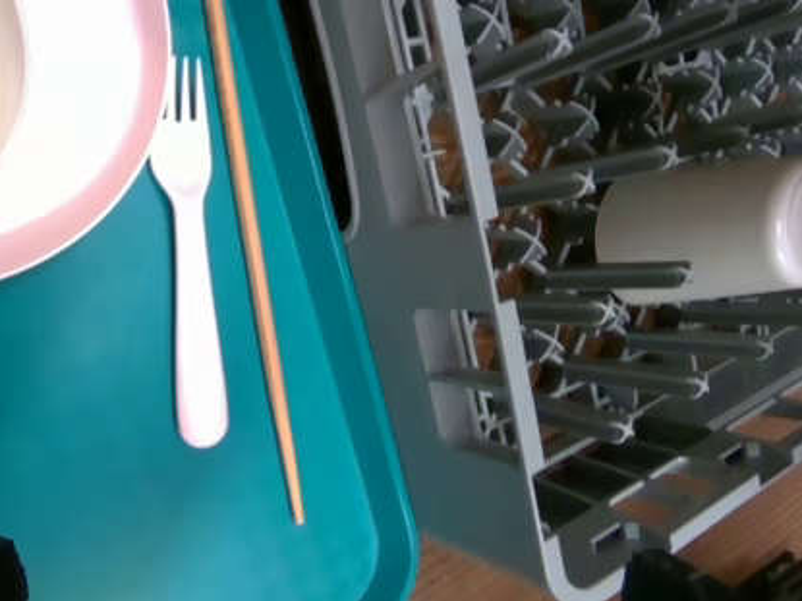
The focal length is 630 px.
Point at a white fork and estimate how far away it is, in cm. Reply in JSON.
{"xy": [196, 290], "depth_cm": 26.3}
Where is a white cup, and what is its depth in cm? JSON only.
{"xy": [710, 219], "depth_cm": 27.9}
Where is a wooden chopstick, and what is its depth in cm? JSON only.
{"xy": [256, 290], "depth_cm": 28.1}
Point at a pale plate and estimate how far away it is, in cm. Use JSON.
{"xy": [72, 174], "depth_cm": 24.1}
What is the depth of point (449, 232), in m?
0.228
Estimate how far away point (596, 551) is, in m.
0.281
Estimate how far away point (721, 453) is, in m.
0.323
